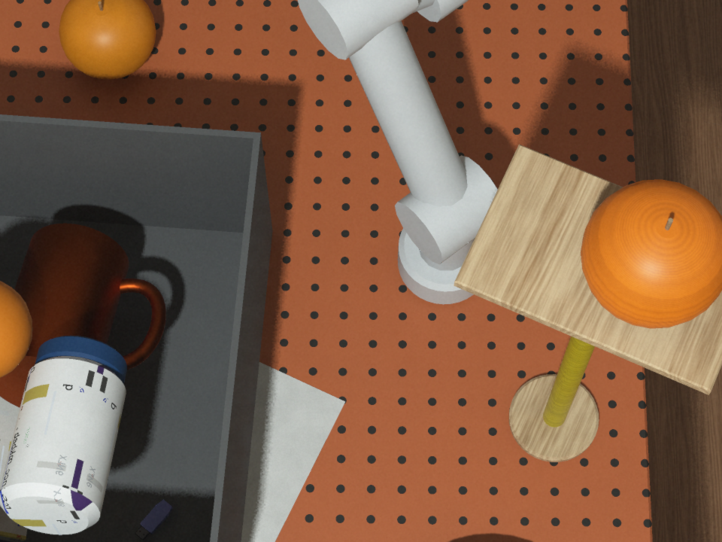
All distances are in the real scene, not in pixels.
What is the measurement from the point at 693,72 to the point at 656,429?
1.505 ft

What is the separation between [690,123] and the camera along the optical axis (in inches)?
82.59

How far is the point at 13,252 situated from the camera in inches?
50.55

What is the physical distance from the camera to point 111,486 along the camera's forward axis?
1.221m

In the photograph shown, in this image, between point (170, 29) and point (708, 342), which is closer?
point (708, 342)

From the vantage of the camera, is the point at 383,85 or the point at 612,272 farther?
the point at 383,85

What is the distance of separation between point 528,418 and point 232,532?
237mm

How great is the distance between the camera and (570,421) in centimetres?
123.4

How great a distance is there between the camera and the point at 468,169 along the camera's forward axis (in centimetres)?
117.5

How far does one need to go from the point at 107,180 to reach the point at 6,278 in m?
0.124

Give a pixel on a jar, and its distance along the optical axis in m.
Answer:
(65, 436), 1.050 m

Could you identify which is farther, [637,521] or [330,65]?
[330,65]

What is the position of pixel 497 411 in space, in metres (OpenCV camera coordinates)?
(0.098, 0.101, 1.245)

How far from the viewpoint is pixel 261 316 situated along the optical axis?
124.6 centimetres

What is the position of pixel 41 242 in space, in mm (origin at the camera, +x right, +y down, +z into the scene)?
(-220, -20, 1192)

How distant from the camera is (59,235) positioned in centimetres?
118.9

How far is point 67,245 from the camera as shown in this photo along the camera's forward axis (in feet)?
3.881

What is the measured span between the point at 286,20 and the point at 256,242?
263 mm
